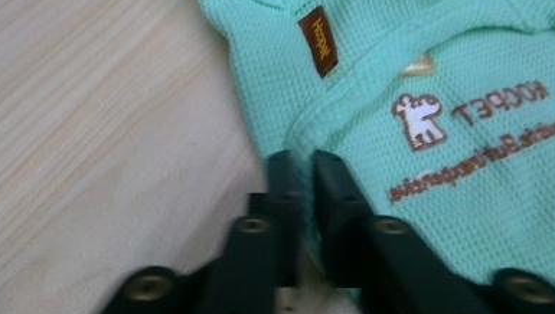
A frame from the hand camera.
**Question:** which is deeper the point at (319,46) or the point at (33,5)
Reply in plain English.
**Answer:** The point at (33,5) is further away.

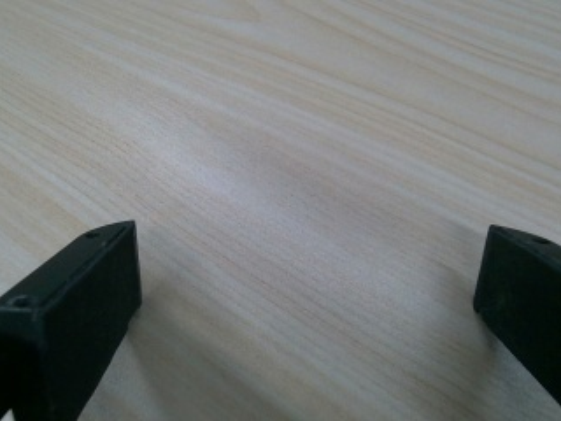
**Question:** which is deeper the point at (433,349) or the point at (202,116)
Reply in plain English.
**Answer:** The point at (202,116) is further away.

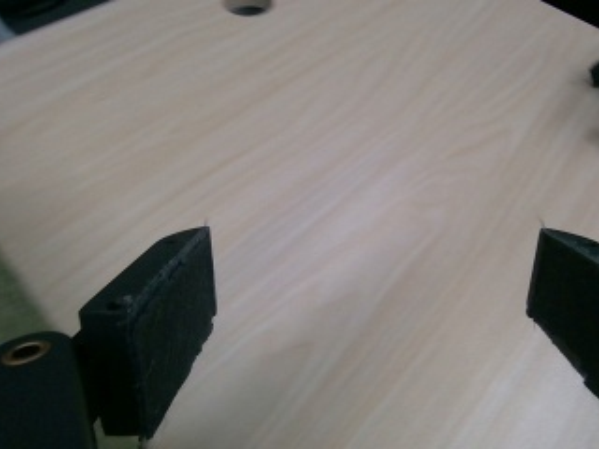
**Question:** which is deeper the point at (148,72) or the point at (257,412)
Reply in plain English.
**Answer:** The point at (148,72) is further away.

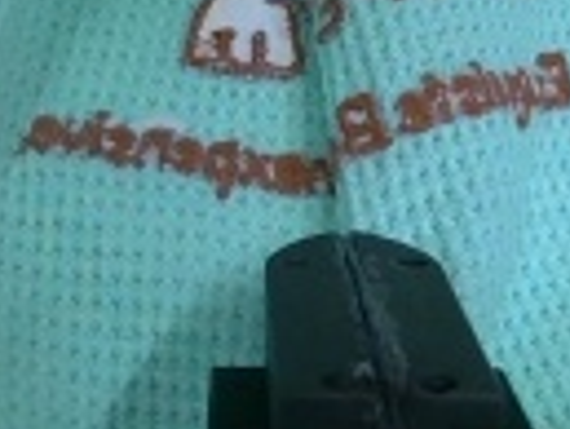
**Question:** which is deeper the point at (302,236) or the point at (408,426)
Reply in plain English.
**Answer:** The point at (302,236) is further away.

